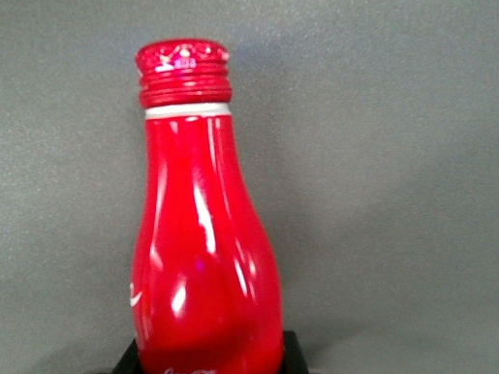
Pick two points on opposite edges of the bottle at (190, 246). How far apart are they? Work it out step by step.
Actual span ≈ 4.1 cm
Endpoints: (135, 249), (268, 242)
Span in pixels = √((268 − 135)² + (249 − 242)²) = 133 px
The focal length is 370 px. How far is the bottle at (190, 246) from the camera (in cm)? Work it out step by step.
Distance from the camera = focal length × actual span / span in pixels = 370 × 4.1 / 133 = 11.4 cm
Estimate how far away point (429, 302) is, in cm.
15.8
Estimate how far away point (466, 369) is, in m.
0.166
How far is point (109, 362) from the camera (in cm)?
15.4
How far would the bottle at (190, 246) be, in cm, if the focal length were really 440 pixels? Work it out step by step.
Distance from the camera = focal length × actual span / span in pixels = 440 × 4.1 / 133 = 13.6 cm
